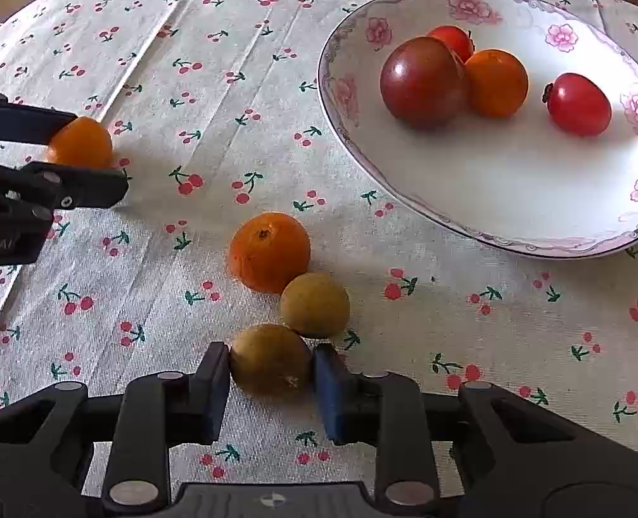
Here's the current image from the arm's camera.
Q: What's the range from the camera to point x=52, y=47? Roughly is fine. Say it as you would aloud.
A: twenty-seven centimetres
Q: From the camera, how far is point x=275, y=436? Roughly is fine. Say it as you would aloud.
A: sixteen centimetres
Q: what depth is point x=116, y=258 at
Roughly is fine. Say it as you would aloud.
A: nineteen centimetres
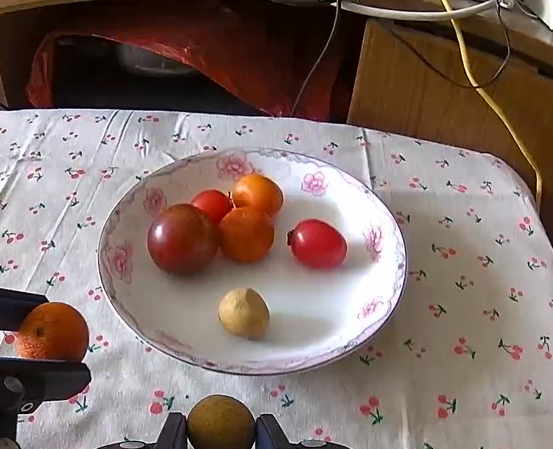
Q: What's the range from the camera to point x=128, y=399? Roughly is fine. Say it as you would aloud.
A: twenty-two centimetres
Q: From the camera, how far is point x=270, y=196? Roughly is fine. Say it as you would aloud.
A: thirty centimetres
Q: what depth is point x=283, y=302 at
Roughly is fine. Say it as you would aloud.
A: twenty-seven centimetres
